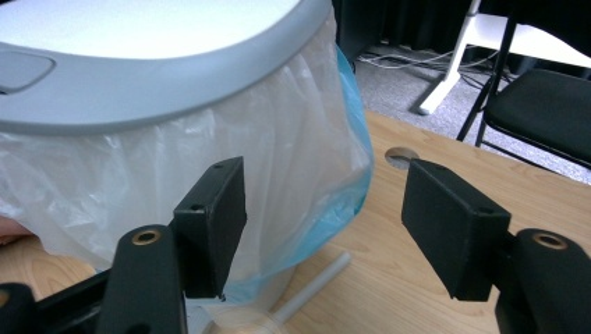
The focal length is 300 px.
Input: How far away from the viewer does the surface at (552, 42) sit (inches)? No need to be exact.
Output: Close to 55 in.
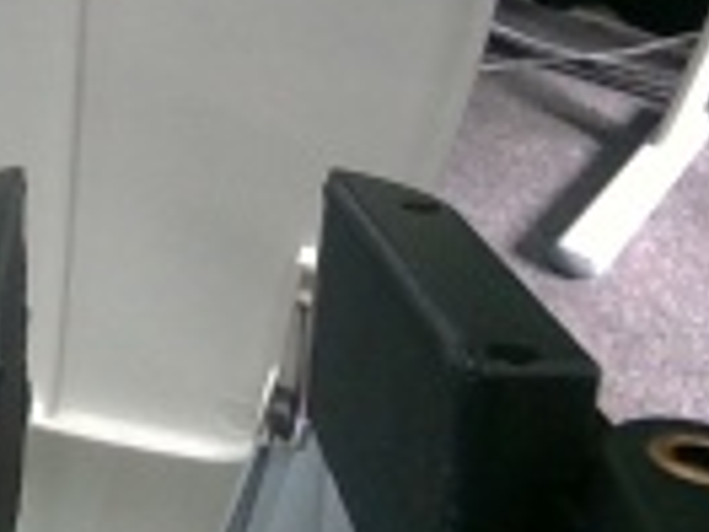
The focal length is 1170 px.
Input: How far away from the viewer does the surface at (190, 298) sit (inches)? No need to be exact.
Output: Close to 7 in.
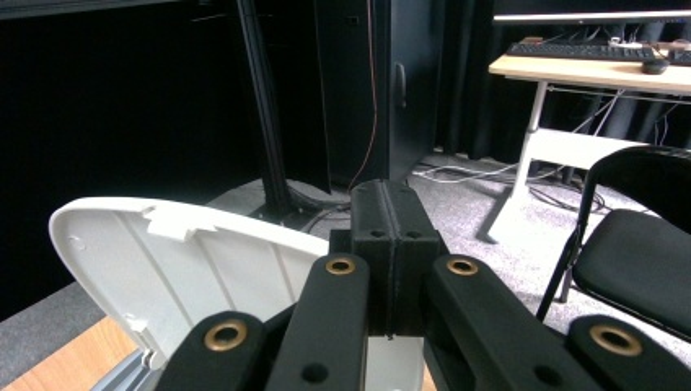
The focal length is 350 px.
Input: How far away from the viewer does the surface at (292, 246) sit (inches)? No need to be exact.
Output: Close to 4 in.
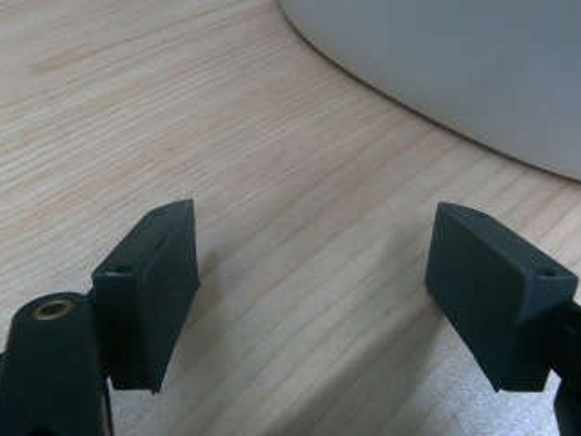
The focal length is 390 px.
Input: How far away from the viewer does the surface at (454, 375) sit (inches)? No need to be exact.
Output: Close to 5 in.
